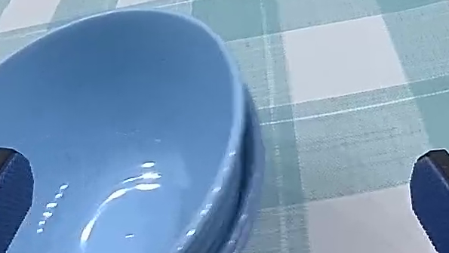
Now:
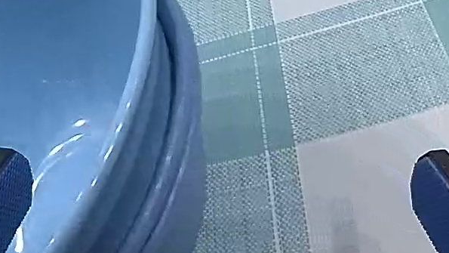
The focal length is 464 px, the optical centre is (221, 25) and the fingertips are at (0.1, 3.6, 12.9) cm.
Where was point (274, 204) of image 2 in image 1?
[285, 246]
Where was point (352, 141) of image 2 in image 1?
[351, 203]
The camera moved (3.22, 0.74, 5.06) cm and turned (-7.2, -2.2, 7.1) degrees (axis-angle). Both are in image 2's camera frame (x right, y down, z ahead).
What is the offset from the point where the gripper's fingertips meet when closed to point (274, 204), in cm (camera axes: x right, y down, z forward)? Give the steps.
Match in image 1: (285, 246)
Lens distortion: too large to triangulate
Depth by eye ~ 17.9 cm
Right of the camera ~ 2.2 cm
Down from the camera ~ 7.3 cm
Offset = (right, down, depth) - fingertips = (2.2, 7.3, 17.9) - (0.1, 3.6, 12.9) = (2.1, 3.7, 5.0) cm
Between the fingers? no
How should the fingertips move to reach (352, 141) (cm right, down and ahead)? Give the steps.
Match in image 1: (351, 203)
Lens distortion: too large to triangulate
Depth by eye ~ 18.5 cm
Right of the camera ~ 5.5 cm
Down from the camera ~ 4.9 cm
Offset = (right, down, depth) - fingertips = (5.5, 4.9, 18.5) - (0.1, 3.6, 12.9) = (5.4, 1.3, 5.6) cm
Between the fingers? no
